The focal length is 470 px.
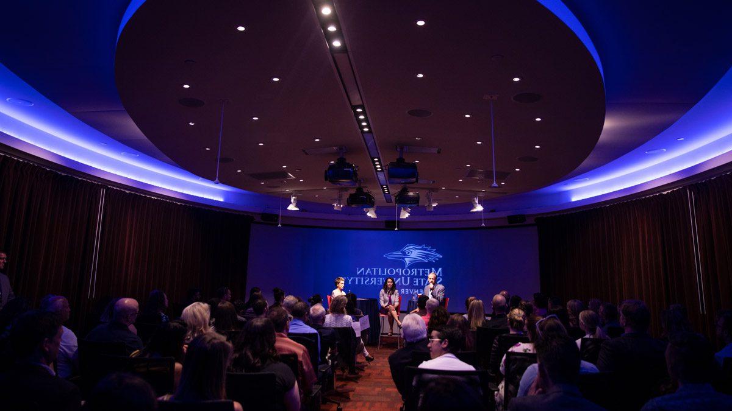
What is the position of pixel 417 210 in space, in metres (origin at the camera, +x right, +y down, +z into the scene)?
(1.60, 0.15, 14.47)

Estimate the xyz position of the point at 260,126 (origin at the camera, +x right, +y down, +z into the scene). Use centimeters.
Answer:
(-145, -108, 637)

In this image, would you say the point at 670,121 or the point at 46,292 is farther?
the point at 46,292

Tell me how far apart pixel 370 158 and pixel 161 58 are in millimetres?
4076

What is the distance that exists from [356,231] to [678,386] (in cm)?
1219

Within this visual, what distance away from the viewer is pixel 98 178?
8.88 meters

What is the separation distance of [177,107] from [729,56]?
5980mm

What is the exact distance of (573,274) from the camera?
11570 millimetres

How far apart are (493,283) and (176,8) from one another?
37.5 ft

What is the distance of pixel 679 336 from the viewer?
2.26 m

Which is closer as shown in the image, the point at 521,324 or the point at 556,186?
the point at 521,324

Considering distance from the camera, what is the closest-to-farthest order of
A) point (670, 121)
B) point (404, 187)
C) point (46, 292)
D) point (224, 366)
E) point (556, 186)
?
point (224, 366), point (670, 121), point (46, 292), point (404, 187), point (556, 186)

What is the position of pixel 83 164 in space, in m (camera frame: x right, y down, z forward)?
(-5.06, -0.74, 8.35)

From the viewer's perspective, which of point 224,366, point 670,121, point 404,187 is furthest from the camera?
point 404,187

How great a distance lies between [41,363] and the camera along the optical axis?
2301 millimetres

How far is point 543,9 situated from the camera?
3.53 m

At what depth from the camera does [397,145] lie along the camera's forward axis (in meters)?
7.17

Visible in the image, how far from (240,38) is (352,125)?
7.99ft

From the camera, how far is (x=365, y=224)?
1444 cm

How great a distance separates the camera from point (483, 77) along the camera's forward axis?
4742 millimetres

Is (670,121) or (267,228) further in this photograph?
(267,228)

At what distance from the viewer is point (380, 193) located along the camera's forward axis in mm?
11570

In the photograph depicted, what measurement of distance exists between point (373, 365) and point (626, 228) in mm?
6209
